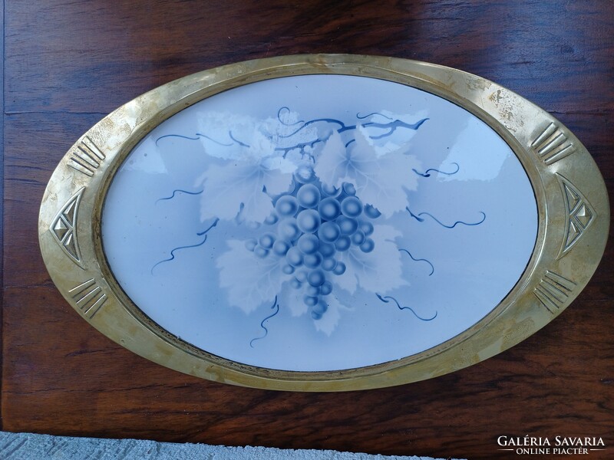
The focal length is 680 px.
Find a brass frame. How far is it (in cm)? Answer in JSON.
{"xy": [464, 349], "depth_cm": 54.6}
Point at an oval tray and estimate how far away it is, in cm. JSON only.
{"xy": [323, 223], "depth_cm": 53.5}
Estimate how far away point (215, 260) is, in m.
0.547
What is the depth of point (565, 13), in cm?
53.2
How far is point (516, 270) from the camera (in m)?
0.536
